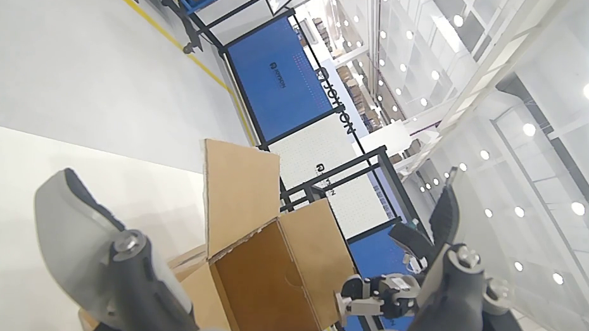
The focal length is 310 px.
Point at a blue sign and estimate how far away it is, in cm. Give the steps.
Position in the image: (278, 79)
Edges: (244, 93), (309, 62)
Apparent size = √((309 - 244)² + (93 - 62)²) = 72 px
Physical size ≈ 86.5 cm
Depth = focal length · physical size / apparent size = 310 · 86.5 / 72 = 372.4 cm
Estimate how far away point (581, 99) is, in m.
4.144
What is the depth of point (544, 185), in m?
5.193
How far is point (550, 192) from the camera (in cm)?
514.1
